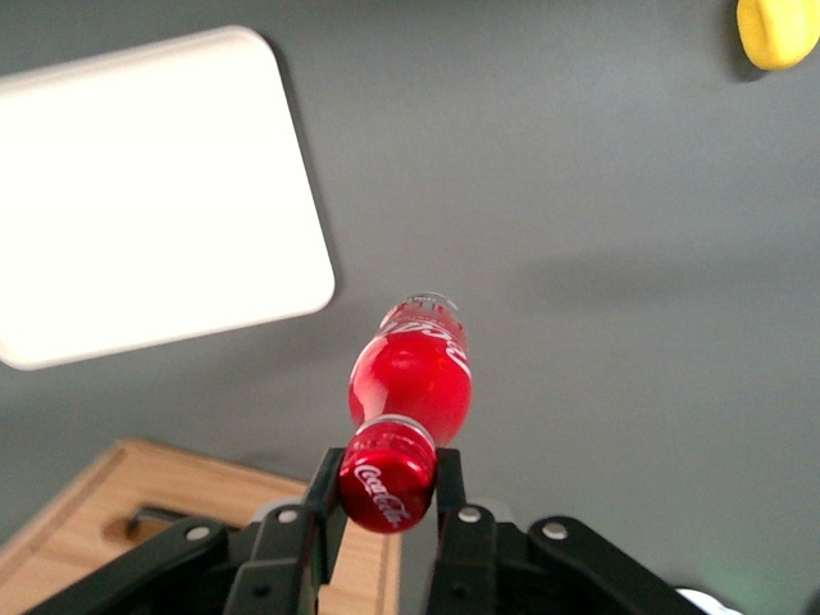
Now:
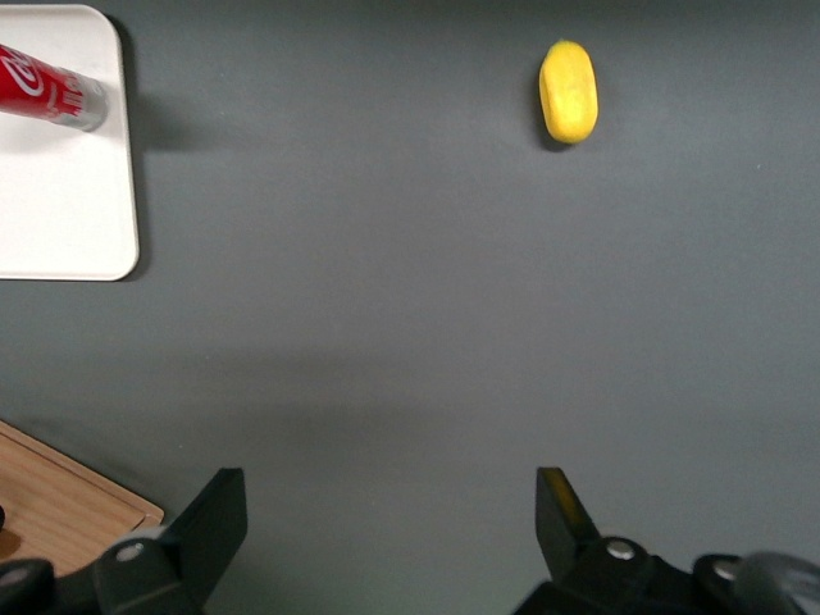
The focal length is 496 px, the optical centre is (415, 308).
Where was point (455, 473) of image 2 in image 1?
[668, 412]
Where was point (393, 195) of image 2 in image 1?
[588, 161]
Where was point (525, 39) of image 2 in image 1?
out of view
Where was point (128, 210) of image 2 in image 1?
[315, 236]
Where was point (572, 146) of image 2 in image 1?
[769, 69]
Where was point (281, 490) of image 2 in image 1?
[504, 463]
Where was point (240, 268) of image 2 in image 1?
[439, 268]
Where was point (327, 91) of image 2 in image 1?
[507, 66]
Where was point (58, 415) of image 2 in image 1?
[278, 446]
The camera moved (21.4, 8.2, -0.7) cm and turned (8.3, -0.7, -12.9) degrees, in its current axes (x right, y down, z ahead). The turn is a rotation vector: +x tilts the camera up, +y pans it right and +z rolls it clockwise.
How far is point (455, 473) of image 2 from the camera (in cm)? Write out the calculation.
Match in image 1: (668, 412)
Lens distortion: small
Without the rotation = (668, 412) rotated by (-8.3, 0.7, 12.9) degrees = (649, 549)
Parallax in x = 649 − 455 = 194 px
Pixels from centre = 649 − 415 = 234 px
Depth = (focal length × move right − pixels from centre × move ahead) ÷ parallax = (496 × 21.4 − 234 × (-0.7)) ÷ 194 = (10614.4 − (-163.8)) ÷ 194 = 10778.2 ÷ 194 = 55.6 cm
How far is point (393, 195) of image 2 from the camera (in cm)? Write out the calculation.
Match in image 1: (588, 161)
Lens distortion: small
Without the rotation = (588, 161) rotated by (-8.3, 0.7, 12.9) degrees = (610, 277)
Parallax in x = 610 − 393 = 217 px
Pixels from centre = 610 − 415 = 195 px
Depth = (focal length × move right − pixels from centre × move ahead) ÷ parallax = (496 × 21.4 − 195 × (-0.7)) ÷ 217 = (10614.4 − (-136.5)) ÷ 217 = 10750.9 ÷ 217 = 49.5 cm
